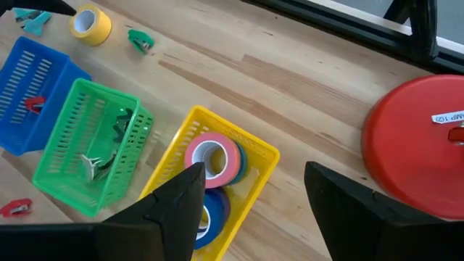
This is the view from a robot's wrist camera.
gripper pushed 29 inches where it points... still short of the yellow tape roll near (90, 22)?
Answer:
Nope.
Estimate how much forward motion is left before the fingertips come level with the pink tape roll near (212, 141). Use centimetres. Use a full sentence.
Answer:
In the pointing direction, the distance still to close between the jaws and the pink tape roll near (212, 141) is 14.3 centimetres.
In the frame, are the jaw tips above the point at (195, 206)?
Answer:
Yep.
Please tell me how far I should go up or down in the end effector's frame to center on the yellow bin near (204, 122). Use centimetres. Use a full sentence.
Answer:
The up/down offset of the yellow bin near (204, 122) from the tool axis, in the tool frame, is 3.6 centimetres down.
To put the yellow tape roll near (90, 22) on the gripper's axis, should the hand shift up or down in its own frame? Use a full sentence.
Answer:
In the gripper's own frame, pointing straight at the yellow tape roll near (90, 22) requires the gripper to move up.
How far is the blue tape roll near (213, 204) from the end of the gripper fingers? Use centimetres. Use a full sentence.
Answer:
The blue tape roll near (213, 204) lies roughly 15.6 centimetres from the fingertips.
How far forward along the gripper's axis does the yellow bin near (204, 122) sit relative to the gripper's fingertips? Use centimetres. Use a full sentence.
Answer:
Depth-wise, along the approach, the yellow bin near (204, 122) lies in front of the fingers by 18.1 centimetres.
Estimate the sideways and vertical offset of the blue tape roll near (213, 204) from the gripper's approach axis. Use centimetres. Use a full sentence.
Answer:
The in-plane displacement from the gripper axis to the blue tape roll near (213, 204) amounts to 3.5 centimetres left and 10.4 centimetres down.
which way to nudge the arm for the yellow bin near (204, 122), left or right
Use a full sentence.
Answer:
Measured against the claw, the yellow bin near (204, 122) lies left.
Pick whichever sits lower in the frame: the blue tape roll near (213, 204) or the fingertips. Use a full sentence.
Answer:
In the frame, the blue tape roll near (213, 204) appears lower than the fingertips.
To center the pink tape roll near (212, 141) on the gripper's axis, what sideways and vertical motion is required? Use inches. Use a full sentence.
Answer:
The alignment correction needed for the pink tape roll near (212, 141) in the end effector's frame is 1.5 inches left and 1.8 inches down.
